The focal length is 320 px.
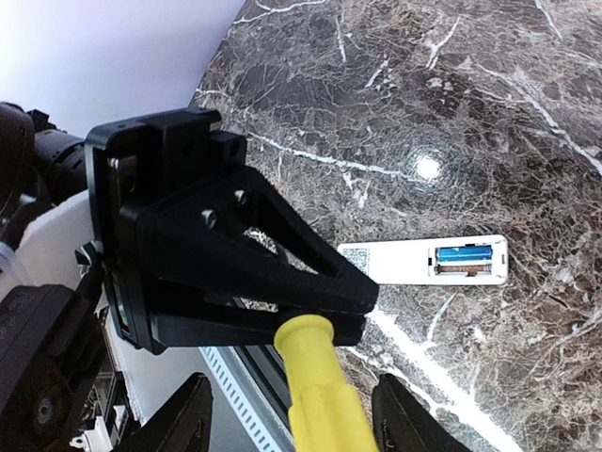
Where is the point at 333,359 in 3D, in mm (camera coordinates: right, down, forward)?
(12, 37, 85)

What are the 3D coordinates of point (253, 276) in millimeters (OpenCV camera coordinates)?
(-12, 15, 96)

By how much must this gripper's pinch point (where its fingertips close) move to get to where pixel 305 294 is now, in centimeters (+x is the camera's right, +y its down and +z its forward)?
(0.4, -3.1, 0.6)

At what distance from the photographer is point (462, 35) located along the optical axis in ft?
0.804

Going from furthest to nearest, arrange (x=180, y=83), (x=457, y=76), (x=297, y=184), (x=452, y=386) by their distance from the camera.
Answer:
(x=180, y=83) > (x=297, y=184) > (x=457, y=76) > (x=452, y=386)

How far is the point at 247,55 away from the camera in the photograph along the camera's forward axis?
1.627 feet

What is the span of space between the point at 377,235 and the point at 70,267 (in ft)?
0.821

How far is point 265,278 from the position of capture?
0.096 m

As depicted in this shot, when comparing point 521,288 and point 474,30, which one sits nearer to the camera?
point 521,288

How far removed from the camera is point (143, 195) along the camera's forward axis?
3.95 inches

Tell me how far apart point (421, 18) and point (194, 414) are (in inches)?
14.95

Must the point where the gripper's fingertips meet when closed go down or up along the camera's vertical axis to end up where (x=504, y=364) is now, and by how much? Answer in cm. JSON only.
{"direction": "down", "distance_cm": 5.2}

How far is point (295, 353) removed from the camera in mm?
88

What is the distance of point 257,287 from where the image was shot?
98 millimetres

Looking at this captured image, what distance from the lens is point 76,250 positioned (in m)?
0.098

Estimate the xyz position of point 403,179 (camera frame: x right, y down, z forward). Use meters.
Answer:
(0.101, -0.043, 0.278)

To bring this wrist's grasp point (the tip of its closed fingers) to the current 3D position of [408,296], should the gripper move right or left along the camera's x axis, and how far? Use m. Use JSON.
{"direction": "right", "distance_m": 0.099}

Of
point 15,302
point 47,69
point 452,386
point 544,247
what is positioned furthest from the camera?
point 47,69

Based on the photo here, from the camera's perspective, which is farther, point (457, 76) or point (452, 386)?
point (457, 76)

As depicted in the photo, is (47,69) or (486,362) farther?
(47,69)

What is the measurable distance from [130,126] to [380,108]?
10.59 inches

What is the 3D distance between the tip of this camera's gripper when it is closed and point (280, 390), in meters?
0.278

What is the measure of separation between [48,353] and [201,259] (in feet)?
0.170

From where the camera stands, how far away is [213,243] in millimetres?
94

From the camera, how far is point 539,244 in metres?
0.189

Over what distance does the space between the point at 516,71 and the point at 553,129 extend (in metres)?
0.063

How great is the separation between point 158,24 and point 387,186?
22.01 inches
